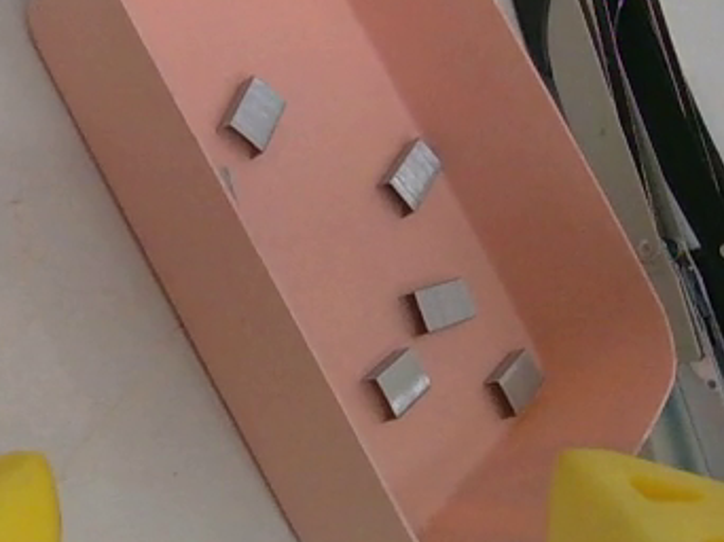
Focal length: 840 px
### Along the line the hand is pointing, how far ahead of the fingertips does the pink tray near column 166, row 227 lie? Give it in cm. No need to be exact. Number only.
9

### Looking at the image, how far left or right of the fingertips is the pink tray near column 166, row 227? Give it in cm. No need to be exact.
left: 3

